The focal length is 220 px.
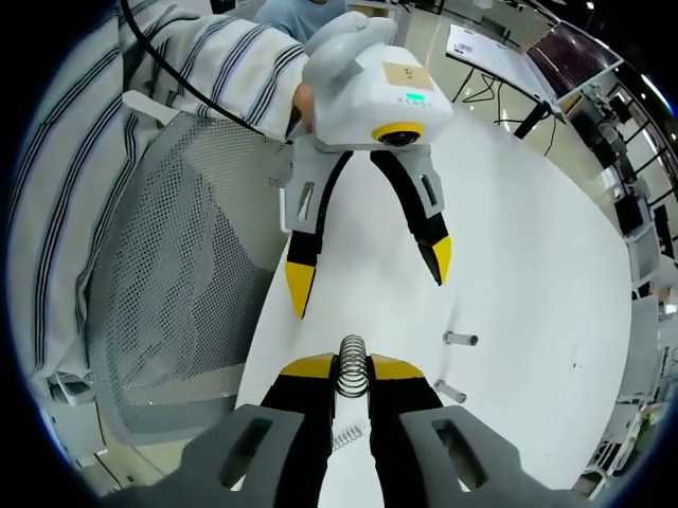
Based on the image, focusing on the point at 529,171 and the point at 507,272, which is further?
the point at 529,171

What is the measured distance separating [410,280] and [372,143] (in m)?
0.187

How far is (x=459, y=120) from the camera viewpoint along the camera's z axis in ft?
1.171

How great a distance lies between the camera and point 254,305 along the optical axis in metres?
0.278

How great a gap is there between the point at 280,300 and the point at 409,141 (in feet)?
0.702

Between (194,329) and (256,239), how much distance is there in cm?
13.9

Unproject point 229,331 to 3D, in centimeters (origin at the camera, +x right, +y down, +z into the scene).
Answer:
(-15.2, 9.5, 24.7)

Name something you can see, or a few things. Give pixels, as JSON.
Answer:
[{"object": "spring", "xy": [352, 365]}]

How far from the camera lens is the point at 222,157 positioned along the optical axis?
205 mm

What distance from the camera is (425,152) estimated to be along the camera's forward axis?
156 mm

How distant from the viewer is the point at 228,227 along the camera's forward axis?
0.779 ft

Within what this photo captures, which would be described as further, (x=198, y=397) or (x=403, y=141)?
(x=198, y=397)

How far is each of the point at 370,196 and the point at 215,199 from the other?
0.641 feet

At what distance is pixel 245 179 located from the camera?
24.1cm

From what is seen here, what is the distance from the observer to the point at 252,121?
168 mm

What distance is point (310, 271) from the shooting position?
0.514 feet

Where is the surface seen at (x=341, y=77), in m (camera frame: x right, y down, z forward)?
(-0.003, -0.086, 0.081)

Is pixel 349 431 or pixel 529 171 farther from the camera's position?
pixel 529 171
